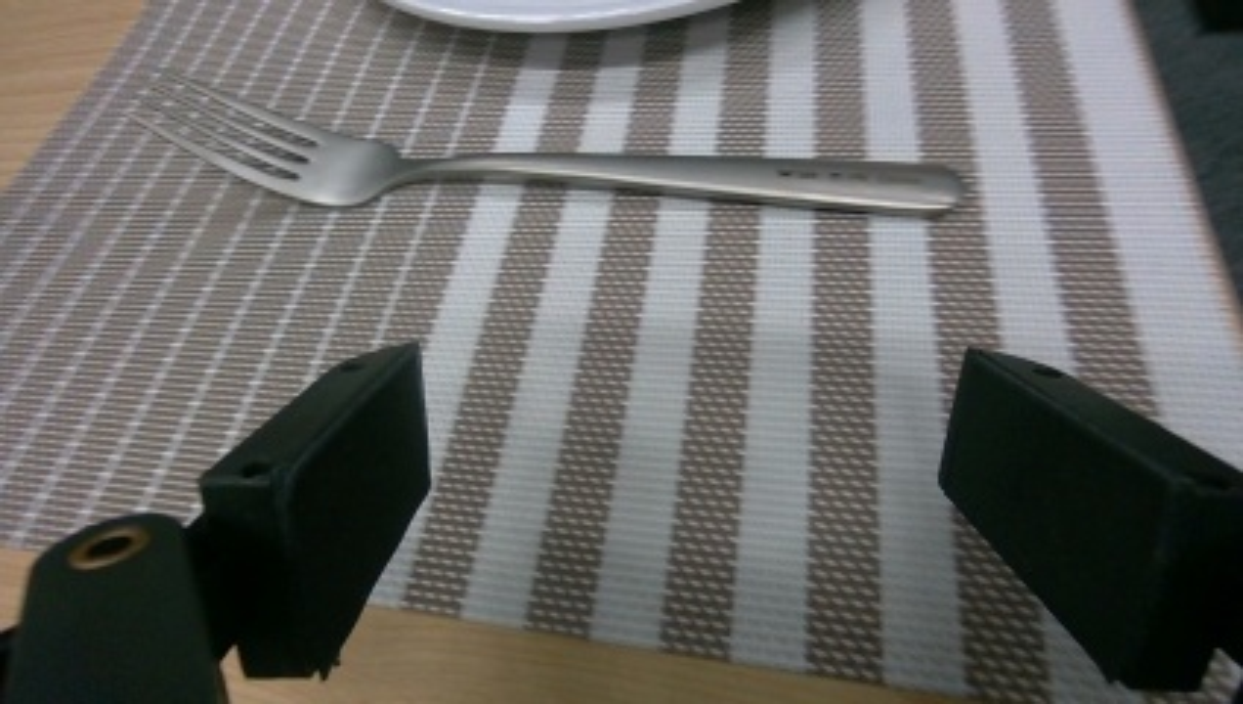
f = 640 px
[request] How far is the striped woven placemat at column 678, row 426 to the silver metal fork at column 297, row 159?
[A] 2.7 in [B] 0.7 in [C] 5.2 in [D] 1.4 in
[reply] [C]
